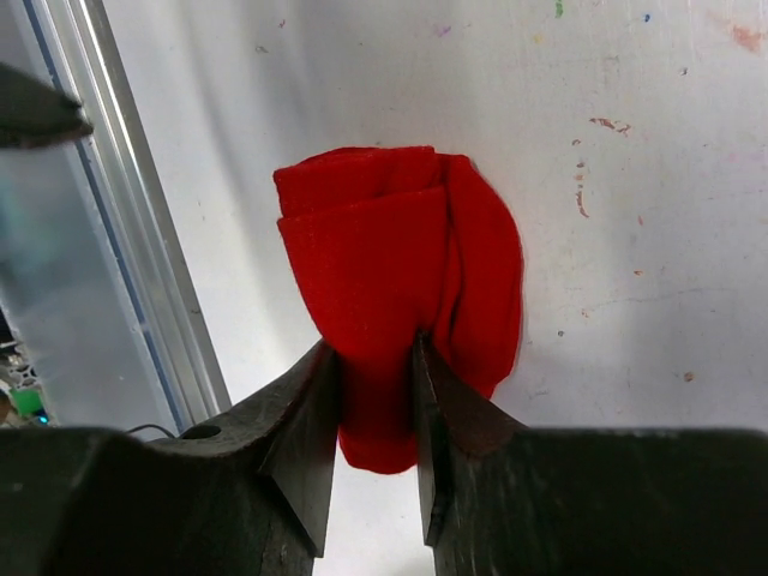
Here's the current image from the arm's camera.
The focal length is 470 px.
1. Check the distance from my fingertips to the red fabric @ <401, 239>. (in cm) Roughly is fine. Just the number.
4
